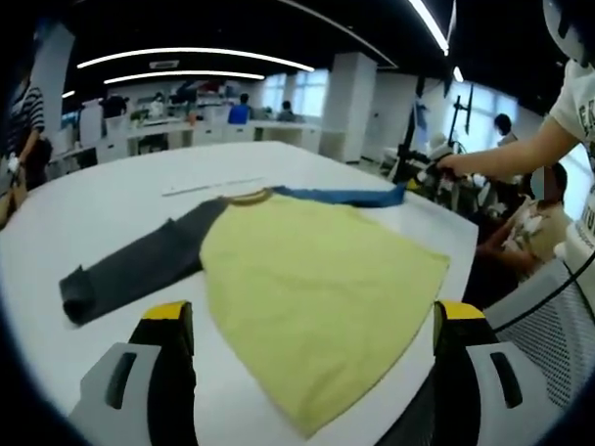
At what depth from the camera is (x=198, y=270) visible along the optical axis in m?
0.254

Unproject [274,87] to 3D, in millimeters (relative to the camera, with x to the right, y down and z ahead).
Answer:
(-739, -3931, 5115)

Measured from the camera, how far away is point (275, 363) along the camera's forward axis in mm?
162

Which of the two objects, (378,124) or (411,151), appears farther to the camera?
(378,124)

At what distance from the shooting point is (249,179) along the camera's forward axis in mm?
575

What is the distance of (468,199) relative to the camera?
157.4cm

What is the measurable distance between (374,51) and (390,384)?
4783 mm

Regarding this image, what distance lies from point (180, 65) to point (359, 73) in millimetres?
4741

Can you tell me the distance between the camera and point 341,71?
3554 millimetres

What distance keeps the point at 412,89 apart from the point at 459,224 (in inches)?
181.96

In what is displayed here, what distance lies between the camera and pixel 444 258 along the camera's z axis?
32.6 cm

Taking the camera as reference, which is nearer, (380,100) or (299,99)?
(380,100)

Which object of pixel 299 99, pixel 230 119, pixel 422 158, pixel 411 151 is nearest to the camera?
pixel 422 158

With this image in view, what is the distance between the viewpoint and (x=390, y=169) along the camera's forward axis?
2273 mm

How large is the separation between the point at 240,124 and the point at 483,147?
4.362m

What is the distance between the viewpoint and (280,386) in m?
0.141

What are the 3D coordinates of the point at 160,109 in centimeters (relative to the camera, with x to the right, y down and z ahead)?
(-365.3, -291.5, 395.9)
